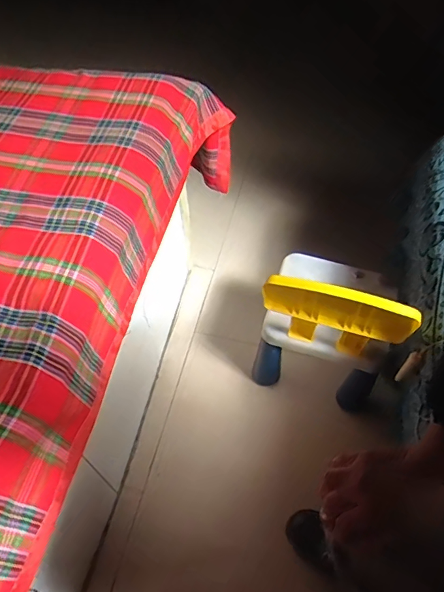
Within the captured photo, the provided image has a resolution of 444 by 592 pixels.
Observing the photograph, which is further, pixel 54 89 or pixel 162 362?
pixel 162 362

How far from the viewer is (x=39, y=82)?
854 mm

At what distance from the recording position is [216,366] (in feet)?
3.65

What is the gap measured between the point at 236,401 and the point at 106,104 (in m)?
0.71

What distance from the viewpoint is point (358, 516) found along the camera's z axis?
448mm

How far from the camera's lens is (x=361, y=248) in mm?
1057

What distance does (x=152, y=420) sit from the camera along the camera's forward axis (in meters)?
1.04

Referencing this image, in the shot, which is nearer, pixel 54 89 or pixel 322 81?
pixel 54 89

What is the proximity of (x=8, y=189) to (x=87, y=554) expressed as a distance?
0.67 m

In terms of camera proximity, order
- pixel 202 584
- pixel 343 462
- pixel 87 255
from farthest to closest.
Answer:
1. pixel 202 584
2. pixel 87 255
3. pixel 343 462

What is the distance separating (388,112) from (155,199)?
0.56m

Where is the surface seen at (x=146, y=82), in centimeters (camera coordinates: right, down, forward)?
(-14.4, -41.0, 85.6)

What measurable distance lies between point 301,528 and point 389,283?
516 millimetres

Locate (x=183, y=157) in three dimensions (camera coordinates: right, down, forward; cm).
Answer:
(-7.3, -26.5, 85.4)

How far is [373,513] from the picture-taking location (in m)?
0.44

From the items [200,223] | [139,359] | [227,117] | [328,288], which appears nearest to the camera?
[328,288]

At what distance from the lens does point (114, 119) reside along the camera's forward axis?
2.539ft

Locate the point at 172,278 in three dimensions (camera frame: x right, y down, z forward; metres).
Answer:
(-0.141, -0.049, 1.256)

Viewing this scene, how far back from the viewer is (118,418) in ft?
3.25

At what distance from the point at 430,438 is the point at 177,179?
60.4 centimetres

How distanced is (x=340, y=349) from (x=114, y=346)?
439 millimetres

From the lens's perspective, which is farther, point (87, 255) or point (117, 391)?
point (117, 391)

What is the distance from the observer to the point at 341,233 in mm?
1075
